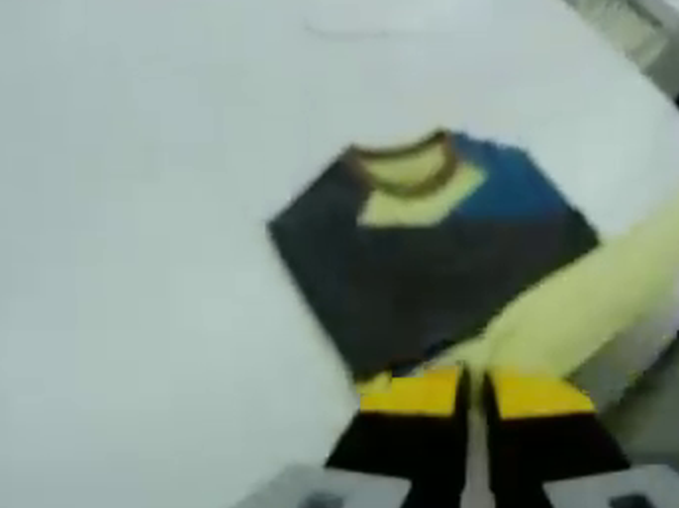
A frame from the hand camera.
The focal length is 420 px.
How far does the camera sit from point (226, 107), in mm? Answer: approximately 437 millimetres
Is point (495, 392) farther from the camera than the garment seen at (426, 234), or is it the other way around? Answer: the garment seen at (426, 234)
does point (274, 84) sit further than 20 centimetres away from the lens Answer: yes
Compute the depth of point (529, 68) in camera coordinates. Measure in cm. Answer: approximately 60 centimetres
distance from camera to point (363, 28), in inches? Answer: approximately 22 inches
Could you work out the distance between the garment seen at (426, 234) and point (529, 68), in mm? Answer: approximately 429 millimetres
